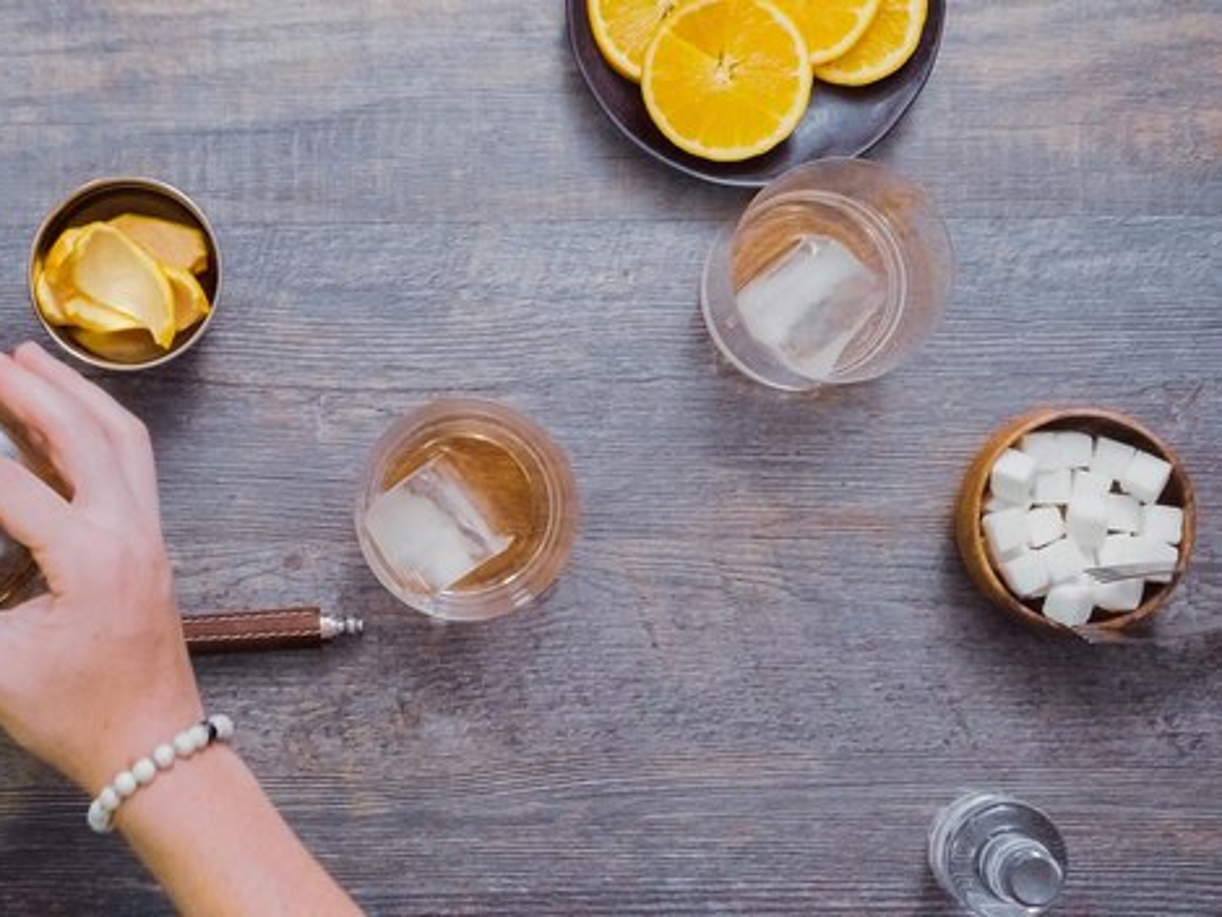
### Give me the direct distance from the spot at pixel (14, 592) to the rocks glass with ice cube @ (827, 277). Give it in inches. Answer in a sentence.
Between the spot at pixel (14, 592) and the rocks glass with ice cube @ (827, 277), the distance is 13.4 inches.

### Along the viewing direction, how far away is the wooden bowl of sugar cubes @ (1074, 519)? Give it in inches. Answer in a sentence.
The distance from the camera to the wooden bowl of sugar cubes @ (1074, 519) is 35.4 inches.

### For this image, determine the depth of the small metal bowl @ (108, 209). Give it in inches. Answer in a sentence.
Measured from the camera, the small metal bowl @ (108, 209) is 35.4 inches away.

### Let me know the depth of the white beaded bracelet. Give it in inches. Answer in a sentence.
The white beaded bracelet has a depth from the camera of 31.8 inches.

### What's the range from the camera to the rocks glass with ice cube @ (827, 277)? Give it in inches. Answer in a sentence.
From the viewpoint of this photo, the rocks glass with ice cube @ (827, 277) is 36.1 inches away.

